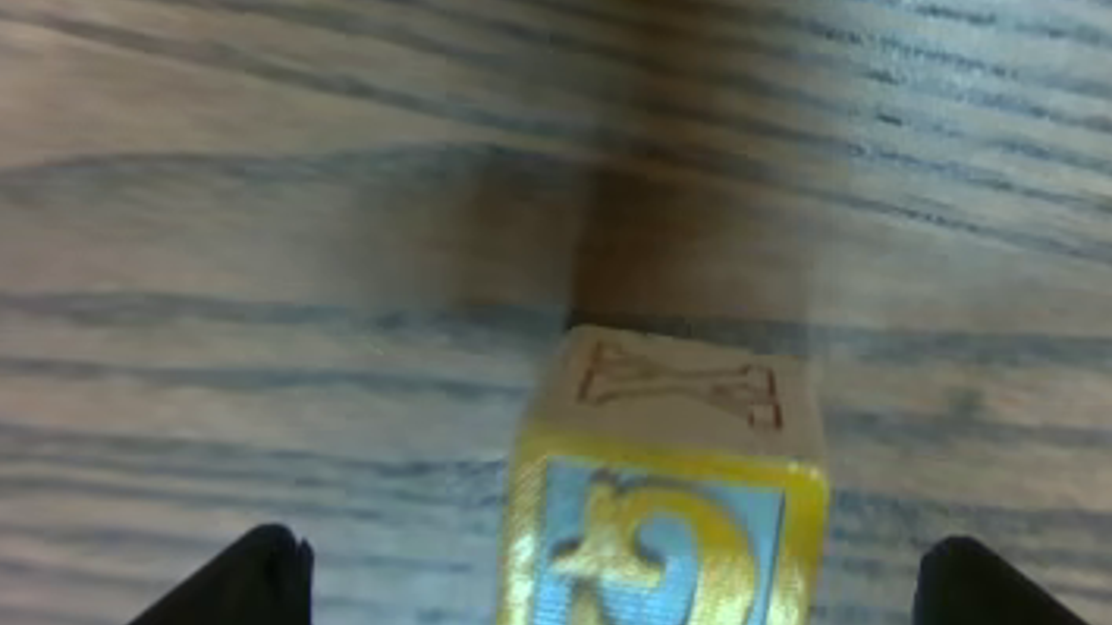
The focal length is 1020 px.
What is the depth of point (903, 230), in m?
0.118
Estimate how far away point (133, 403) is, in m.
0.130
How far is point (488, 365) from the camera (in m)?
0.125
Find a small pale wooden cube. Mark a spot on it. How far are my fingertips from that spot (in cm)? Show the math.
Where the fingertips would meet: at (636, 586), depth ≈ 9.5 cm
Small pale wooden cube: at (664, 472), depth ≈ 9.4 cm
Ahead = object depth - fingertip depth = 9.4 - 9.5 = -0.1 cm
Right of the fingertips ≈ 0.3 cm
Down from the fingertips ≈ -1.1 cm
Straight-line distance = sqrt(ahead^2 + right^2 + down^2) = sqrt((-0.1)^2 + 0.3^2 + (-1.1)^2) = 1.1 cm
